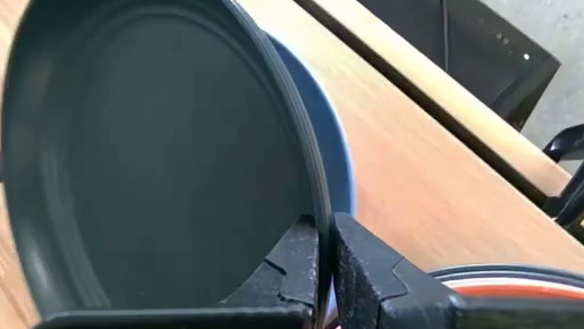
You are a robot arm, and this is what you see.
<question>distance camera the point at (18, 226)
(in cm)</question>
<answer>Roughly 17.6 centimetres from the viewpoint.</answer>
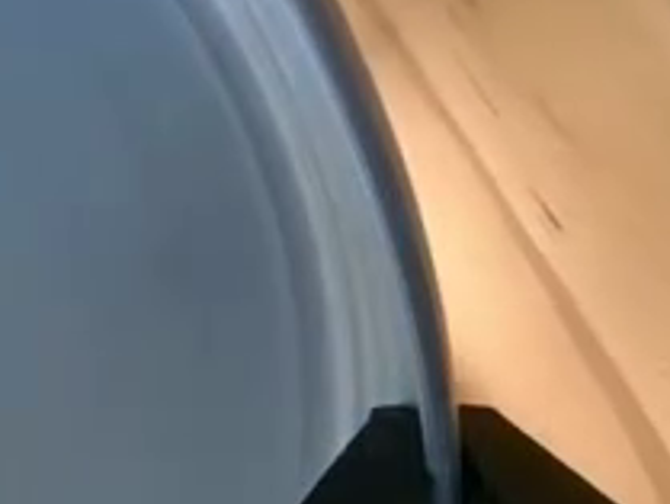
<question>distance camera the point at (440, 476)
(in cm)</question>
<answer>Roughly 9.0 centimetres from the viewpoint.</answer>
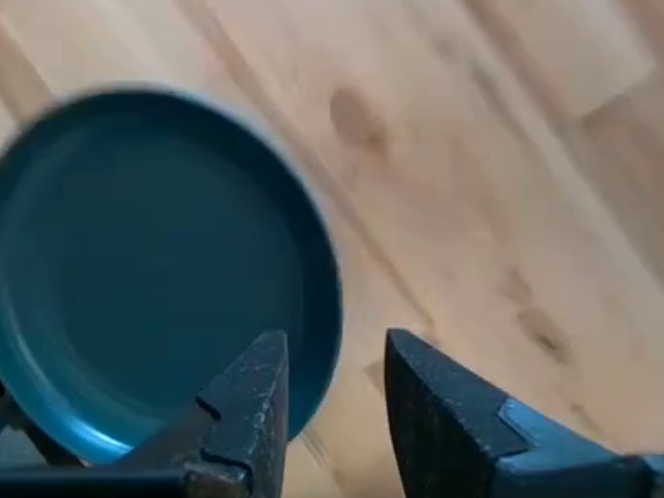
<question>distance camera the point at (328, 421)
(in cm)</question>
<answer>Roughly 28.3 centimetres from the viewpoint.</answer>
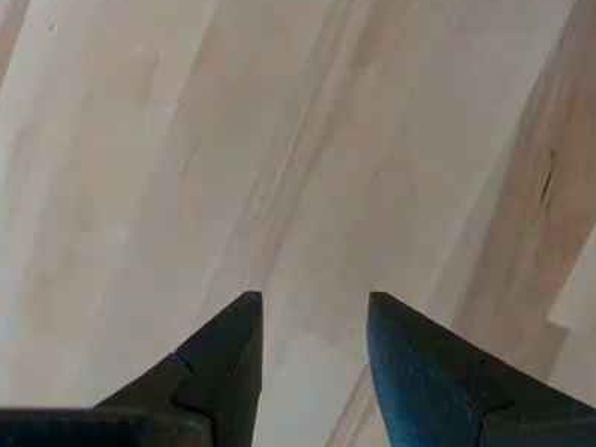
<question>distance camera the point at (461, 354)
(in cm)</question>
<answer>Roughly 7.6 centimetres from the viewpoint.</answer>
